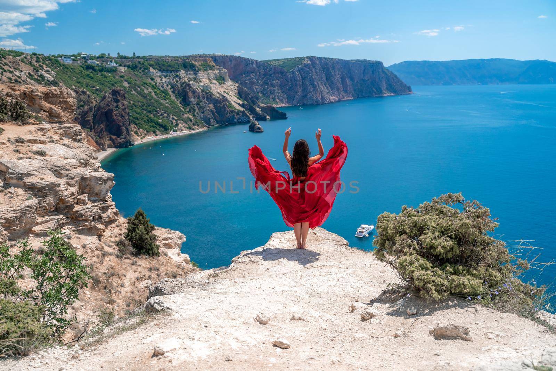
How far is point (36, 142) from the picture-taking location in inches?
539

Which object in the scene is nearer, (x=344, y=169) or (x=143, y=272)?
(x=143, y=272)

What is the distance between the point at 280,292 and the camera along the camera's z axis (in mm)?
6551

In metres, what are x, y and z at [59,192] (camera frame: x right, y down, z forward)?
(-7.46, 0.24, 13.12)

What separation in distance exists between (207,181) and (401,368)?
52.3m

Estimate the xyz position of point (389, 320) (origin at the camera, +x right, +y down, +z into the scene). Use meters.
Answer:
(1.55, 1.87, 5.33)

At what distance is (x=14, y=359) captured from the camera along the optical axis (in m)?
4.40

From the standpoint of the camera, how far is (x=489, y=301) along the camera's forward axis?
5.03 meters

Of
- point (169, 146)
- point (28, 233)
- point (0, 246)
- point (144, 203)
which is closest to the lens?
point (0, 246)

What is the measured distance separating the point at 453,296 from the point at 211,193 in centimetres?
4738

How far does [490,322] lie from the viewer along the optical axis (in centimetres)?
457

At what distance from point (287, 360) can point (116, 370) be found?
1.88m

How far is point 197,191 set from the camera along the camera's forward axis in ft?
168

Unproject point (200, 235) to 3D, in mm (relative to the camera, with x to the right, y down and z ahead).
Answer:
(-7419, 4802, 36812)

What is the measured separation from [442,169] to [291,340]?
5442 centimetres

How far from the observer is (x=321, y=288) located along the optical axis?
6734 millimetres

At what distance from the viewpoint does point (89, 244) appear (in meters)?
14.4

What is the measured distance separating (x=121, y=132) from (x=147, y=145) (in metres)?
5.76

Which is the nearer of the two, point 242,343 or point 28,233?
point 242,343

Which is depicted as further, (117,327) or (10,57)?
(10,57)

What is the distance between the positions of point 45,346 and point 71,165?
426 inches

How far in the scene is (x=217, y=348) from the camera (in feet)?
15.0

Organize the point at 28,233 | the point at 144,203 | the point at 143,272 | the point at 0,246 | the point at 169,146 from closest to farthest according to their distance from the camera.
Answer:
the point at 0,246, the point at 28,233, the point at 143,272, the point at 144,203, the point at 169,146
